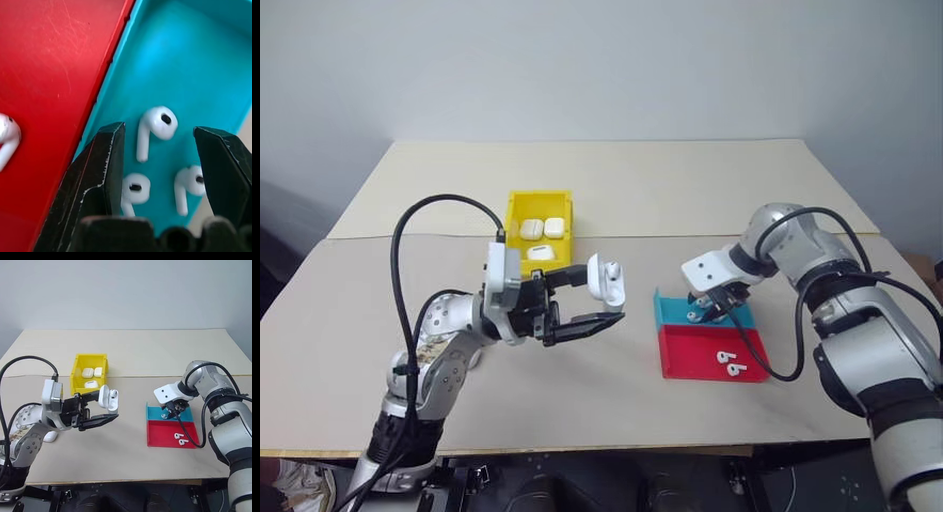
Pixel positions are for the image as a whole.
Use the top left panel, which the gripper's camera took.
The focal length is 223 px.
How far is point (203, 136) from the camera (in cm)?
9.5
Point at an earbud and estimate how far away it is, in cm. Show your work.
Position in the image: (153, 127)
Edge pixels: (137, 144), (172, 112)
Apparent span = sqrt((172 - 137)^2 + (144 - 112)^2) = 47 px
Real span: about 2.3 cm
Depth = focal length * real span / apparent span = 223 * 2.3 / 47 = 10.9 cm
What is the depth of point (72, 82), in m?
0.112
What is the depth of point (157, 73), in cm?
10.9
